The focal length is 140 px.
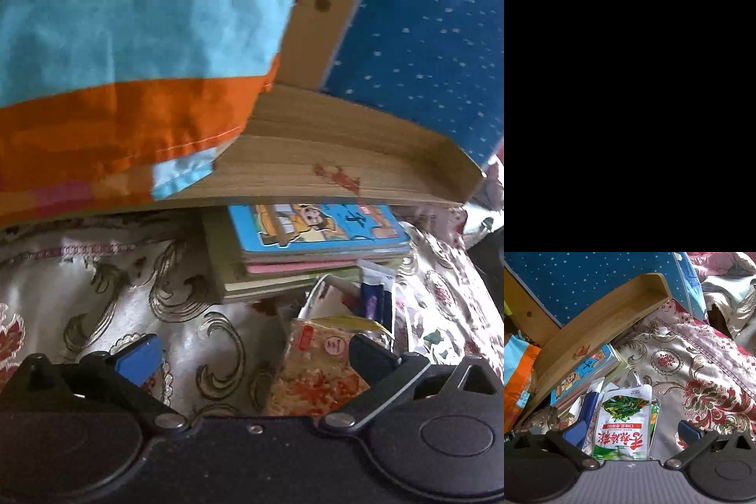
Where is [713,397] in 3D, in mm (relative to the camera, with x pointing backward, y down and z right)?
(-216, 32, 143)

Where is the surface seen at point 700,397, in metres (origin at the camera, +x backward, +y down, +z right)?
(-0.226, 0.032, 0.123)

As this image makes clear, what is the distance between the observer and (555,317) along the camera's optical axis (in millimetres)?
366

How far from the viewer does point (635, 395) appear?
0.246m

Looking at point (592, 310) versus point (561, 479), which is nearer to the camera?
point (561, 479)

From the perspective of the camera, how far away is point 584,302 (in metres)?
0.372

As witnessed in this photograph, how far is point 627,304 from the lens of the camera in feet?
1.355

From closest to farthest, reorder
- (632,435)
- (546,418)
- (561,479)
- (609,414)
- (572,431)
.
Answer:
(561,479) < (572,431) < (632,435) < (609,414) < (546,418)

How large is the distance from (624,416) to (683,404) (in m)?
0.104

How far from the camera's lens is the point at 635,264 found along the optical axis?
1.125 ft

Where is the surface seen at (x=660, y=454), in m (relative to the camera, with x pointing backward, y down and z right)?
(-0.206, 0.123, 0.050)

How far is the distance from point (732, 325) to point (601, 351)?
1212 mm

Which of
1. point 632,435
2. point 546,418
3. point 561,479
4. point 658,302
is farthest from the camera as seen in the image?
point 546,418

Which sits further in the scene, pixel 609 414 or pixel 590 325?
pixel 590 325

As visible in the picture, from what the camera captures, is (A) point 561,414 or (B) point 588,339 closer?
(A) point 561,414

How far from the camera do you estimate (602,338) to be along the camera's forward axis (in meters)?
0.366

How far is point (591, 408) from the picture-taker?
26.9 centimetres

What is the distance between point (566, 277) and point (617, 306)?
0.614ft

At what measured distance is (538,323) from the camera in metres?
0.348

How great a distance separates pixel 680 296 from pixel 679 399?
390mm

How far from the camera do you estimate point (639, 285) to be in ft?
1.282

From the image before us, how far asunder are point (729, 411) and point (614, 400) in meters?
0.201

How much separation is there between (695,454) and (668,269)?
1.630 ft
